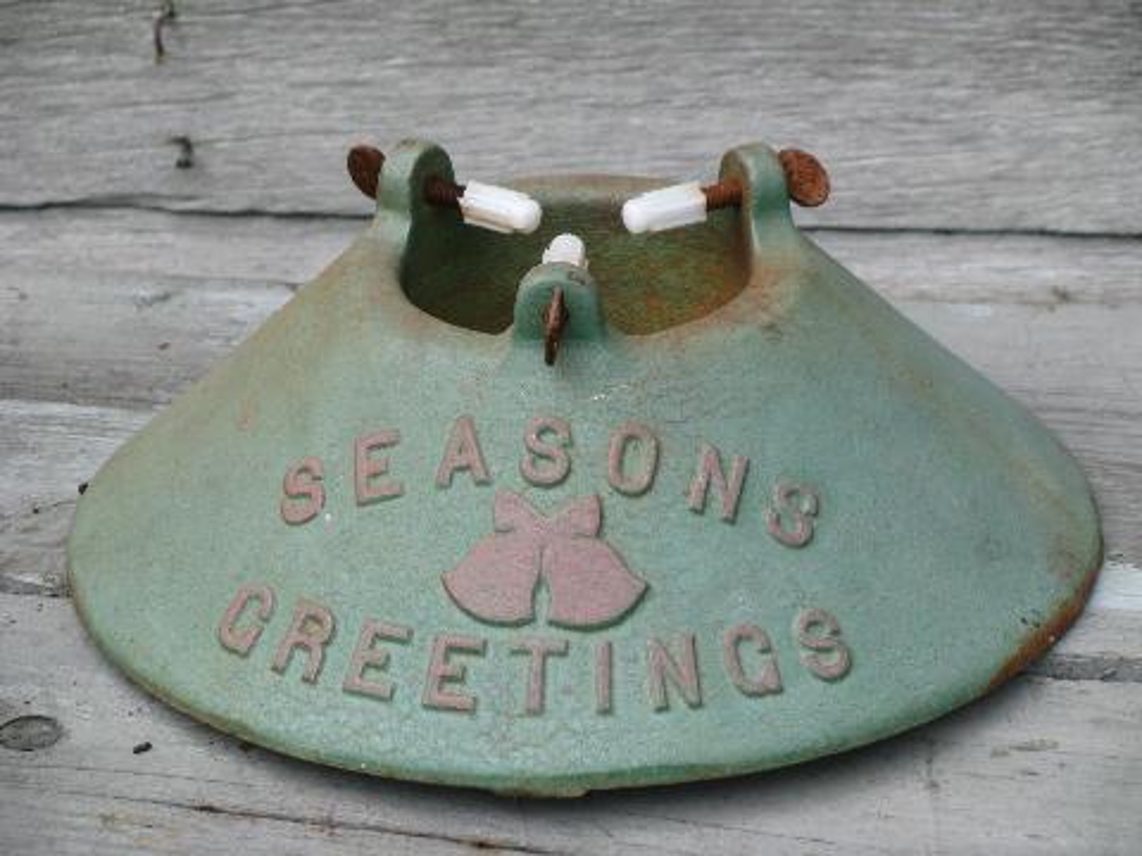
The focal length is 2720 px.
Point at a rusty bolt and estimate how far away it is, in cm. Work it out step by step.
Pixel: (795, 184)
Edge pixels: (707, 196), (826, 174)
Span in the image = √((826 − 707)² + (196 − 174)²) = 121 px
Physical span ≈ 3.8 cm
Distance = focal length × physical span / span in the image = 2720 × 3.8 / 121 = 85.4 cm
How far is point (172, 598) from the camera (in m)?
0.80
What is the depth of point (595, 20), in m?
1.10
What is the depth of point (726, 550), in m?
0.76
